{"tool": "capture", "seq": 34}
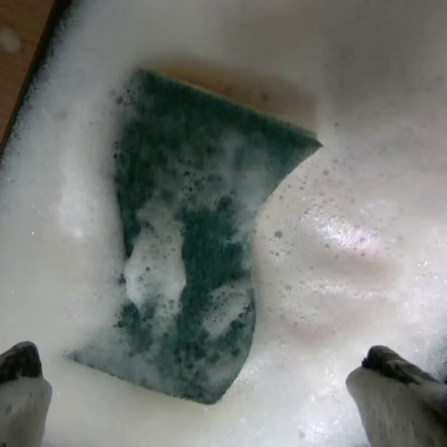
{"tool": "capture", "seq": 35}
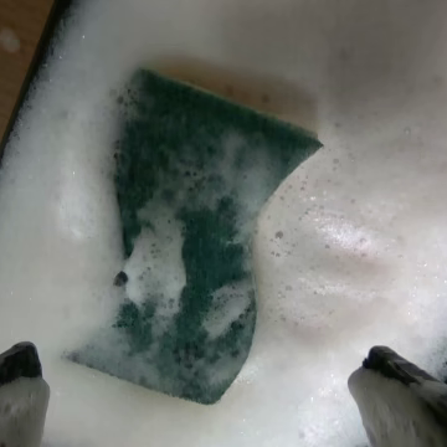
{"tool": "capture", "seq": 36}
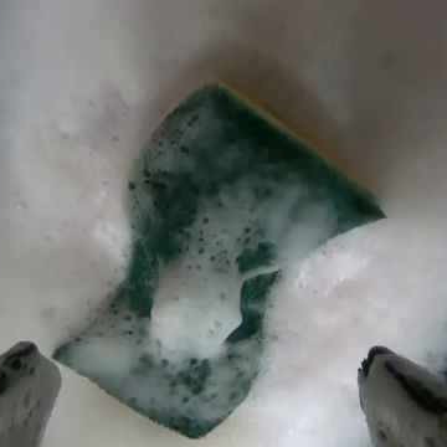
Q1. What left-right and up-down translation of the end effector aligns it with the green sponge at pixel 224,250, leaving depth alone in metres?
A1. 0.008 to the right, 0.004 up

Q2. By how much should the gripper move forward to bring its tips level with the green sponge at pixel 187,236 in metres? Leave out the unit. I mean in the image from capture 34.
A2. 0.062

